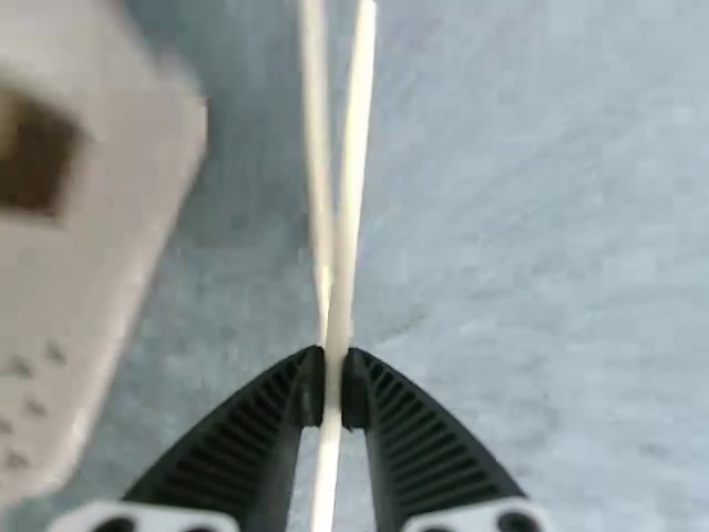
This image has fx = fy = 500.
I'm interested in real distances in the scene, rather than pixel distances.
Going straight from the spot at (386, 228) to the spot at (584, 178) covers 0.069 metres.
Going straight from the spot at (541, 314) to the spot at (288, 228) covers 0.091 metres.
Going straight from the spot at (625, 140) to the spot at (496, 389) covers 0.094 metres.
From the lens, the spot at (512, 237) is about 0.169 metres away.
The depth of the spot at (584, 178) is 0.168 metres.
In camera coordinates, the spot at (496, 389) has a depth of 0.173 metres.
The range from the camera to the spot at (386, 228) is 0.167 metres.
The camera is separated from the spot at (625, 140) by 0.167 metres.
